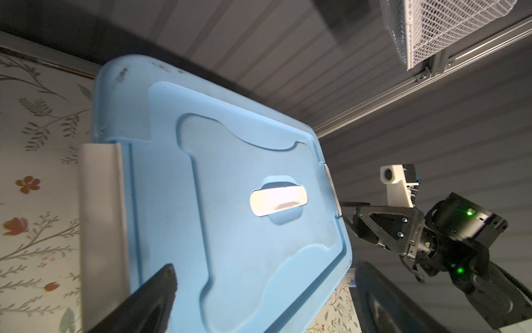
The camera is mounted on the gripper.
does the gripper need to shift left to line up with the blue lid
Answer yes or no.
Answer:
Yes.
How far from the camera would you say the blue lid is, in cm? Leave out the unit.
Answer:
16.3
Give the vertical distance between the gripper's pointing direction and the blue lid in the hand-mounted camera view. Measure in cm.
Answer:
2.8 up
